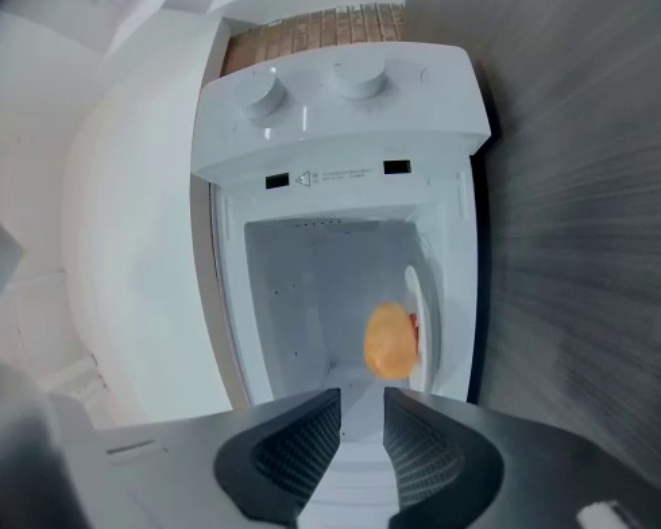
Operator: i need the depth for pixel column 506, row 359
A rough figure will do. Say it as you would aloud.
Robot: twelve centimetres
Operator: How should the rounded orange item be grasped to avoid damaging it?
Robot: Gently, around its sides
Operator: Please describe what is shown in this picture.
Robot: A gripper with two dark fingers is positioned in front of an open white appliance with two knobs, inside which a rounded orange item rests beside a white plate-like object.
Operator: Let me know whether the point at column 391, row 339 is farther from the camera than 26 centimetres. Answer yes or no.
Robot: no
